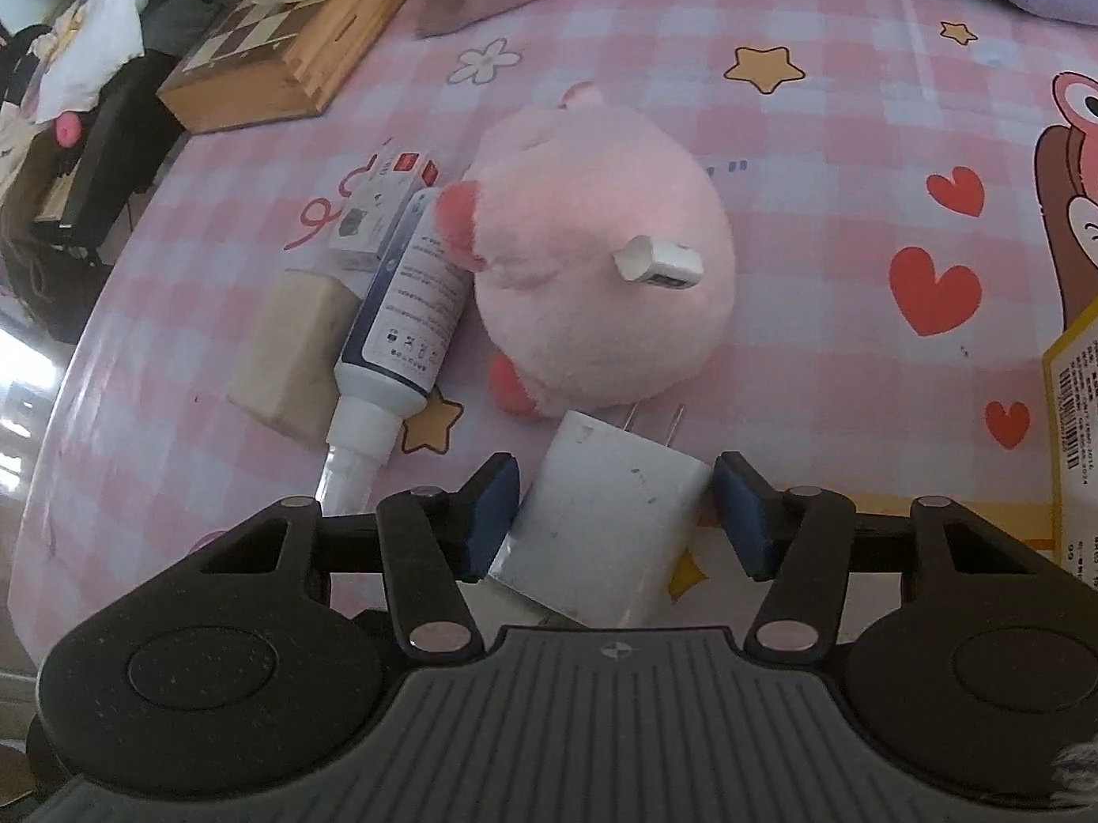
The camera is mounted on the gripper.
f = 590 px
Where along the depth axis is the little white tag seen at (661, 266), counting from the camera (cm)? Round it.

11 centimeters

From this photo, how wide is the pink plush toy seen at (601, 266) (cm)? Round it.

6 centimeters

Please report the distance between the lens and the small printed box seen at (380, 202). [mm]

227 millimeters

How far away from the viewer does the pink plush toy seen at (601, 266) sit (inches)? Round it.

5 inches

